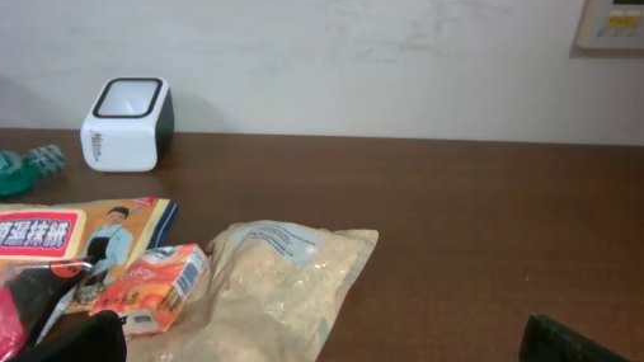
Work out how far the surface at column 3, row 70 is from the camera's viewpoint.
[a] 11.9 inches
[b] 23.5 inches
[b] 23.5 inches
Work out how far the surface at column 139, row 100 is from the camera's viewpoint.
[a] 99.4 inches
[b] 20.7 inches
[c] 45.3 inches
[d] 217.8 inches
[b] 20.7 inches
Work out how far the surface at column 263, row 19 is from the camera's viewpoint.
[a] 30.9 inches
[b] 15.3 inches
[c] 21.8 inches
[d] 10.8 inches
[c] 21.8 inches
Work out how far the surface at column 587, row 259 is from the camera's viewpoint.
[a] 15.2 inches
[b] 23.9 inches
[a] 15.2 inches
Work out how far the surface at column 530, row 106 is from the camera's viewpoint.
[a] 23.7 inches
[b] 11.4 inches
[a] 23.7 inches
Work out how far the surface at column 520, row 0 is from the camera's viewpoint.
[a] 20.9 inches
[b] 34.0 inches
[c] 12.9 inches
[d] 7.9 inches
[a] 20.9 inches
